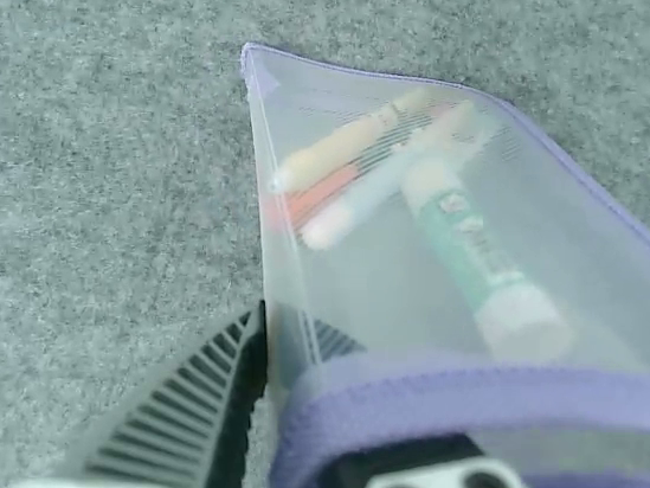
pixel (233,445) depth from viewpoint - 3.8 in
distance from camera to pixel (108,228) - 9.8 in
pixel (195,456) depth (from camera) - 3.2 in
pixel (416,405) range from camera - 3.4 in
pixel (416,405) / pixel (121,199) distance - 8.0 in
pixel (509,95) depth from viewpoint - 11.0 in
